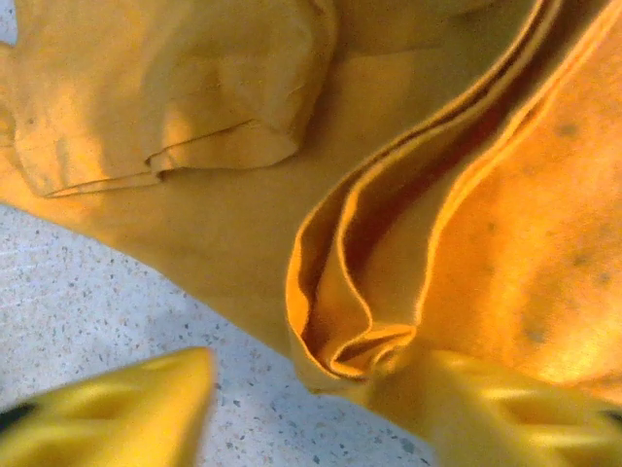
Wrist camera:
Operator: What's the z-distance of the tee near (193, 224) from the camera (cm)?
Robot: 14.6 centimeters
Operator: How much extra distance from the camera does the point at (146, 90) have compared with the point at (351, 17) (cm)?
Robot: 3.3 centimeters
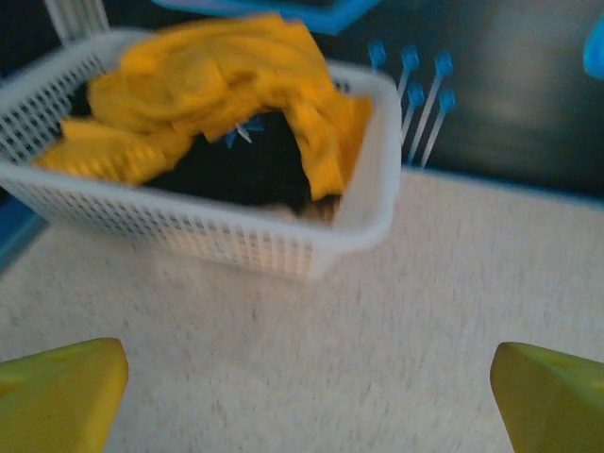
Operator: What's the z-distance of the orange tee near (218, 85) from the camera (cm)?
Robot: 34.0 centimeters
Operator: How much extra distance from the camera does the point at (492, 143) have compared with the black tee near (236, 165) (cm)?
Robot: 13.2 centimeters
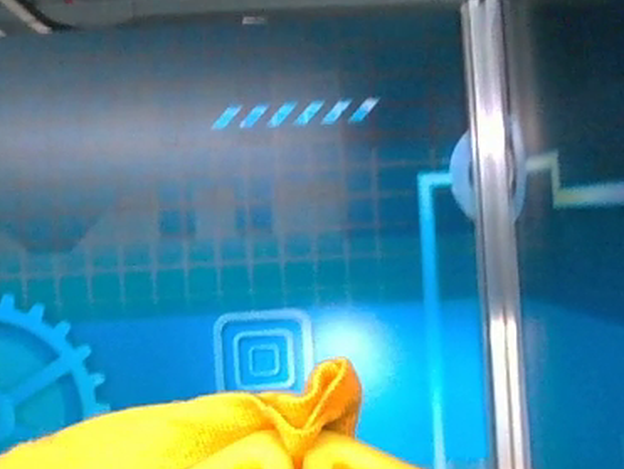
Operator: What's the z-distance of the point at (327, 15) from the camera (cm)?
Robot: 76.4 centimeters
